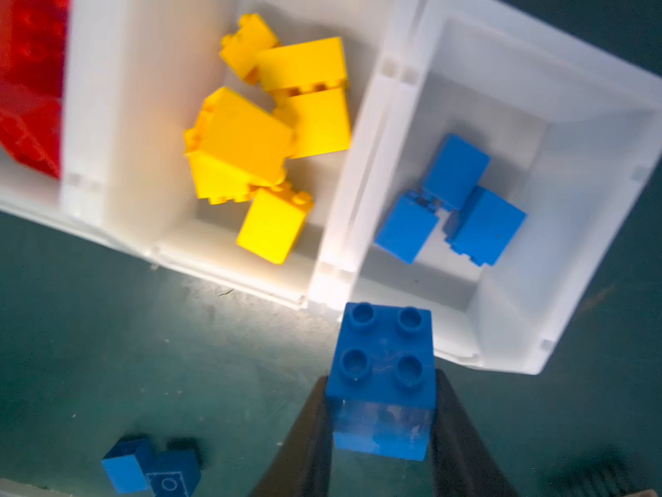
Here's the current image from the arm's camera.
> Is the studs-up blue brick at (381, 380) over 7 cm wide?
(A) No
(B) Yes
(A) No
> If the gripper picked up the small blue lego at (411, 221), would it bring it closer to the camera or farther from the camera to place it at the studs-up blue brick at (381, 380)?
(A) closer
(B) farther
(A) closer
> To get to the studs-up blue brick at (381, 380), what vertical direction in the photo does the small blue lego at (411, 221) need to move in?
(A) down
(B) up
(A) down
> Is the small blue lego at (411, 221) thinner than 1 cm in width?
(A) Yes
(B) No
(B) No
